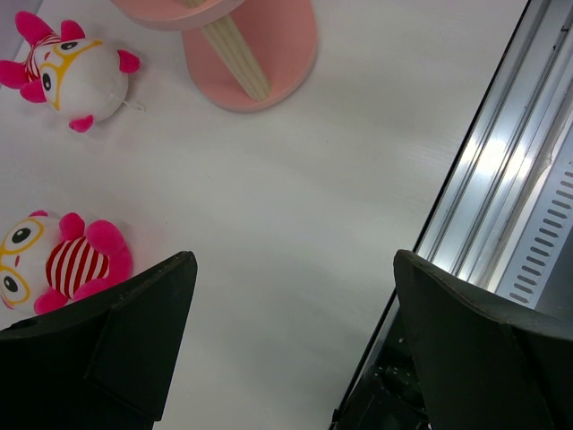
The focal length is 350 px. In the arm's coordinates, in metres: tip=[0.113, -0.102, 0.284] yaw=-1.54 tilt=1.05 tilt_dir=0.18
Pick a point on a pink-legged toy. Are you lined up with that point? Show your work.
Pink-legged toy: pixel (56, 262)
Going straight down, the gripper lands at: (355, 266)
Gap right in the picture ≈ -0.352 m
Gap up in the picture ≈ 0.005 m
Picture right, in the arm's axes = (cos(yaw), sin(yaw)) = (cos(-1.54), sin(-1.54)) = (0.031, -1.000)
Picture up, in the arm's axes = (-sin(yaw), cos(yaw)) = (1.000, 0.031)
Move = gap right * picture right + gap up * picture up = -0.352 * (0.031, -1.000) + 0.005 * (1.000, 0.031) = (-0.006, 0.352) m
Goal = tip + move = (0.113, -0.102) + (-0.006, 0.352) = (0.107, 0.250) m
Length of the move = sqrt((-0.006)^2 + 0.352^2) = 0.352 m
Lined up (within 0.02 m)? 0.352 >= 0.02, so no
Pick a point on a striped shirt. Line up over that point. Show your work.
Striped shirt: pixel (74, 263)
Going straight down, the gripper lands at: (355, 266)
Gap right in the picture ≈ -0.331 m
Gap up in the picture ≈ 0.003 m
Picture right, in the arm's axes = (cos(yaw), sin(yaw)) = (cos(-1.54), sin(-1.54)) = (0.031, -1.000)
Picture up, in the arm's axes = (-sin(yaw), cos(yaw)) = (1.000, 0.031)
Move = gap right * picture right + gap up * picture up = -0.331 * (0.031, -1.000) + 0.003 * (1.000, 0.031) = (-0.007, 0.331) m
Goal = tip + move = (0.113, -0.102) + (-0.007, 0.331) = (0.106, 0.229) m
Length of the move = sqrt((-0.007)^2 + 0.331^2) = 0.331 m
Lined up already (within 0.02 m)? 0.331 >= 0.02, so no
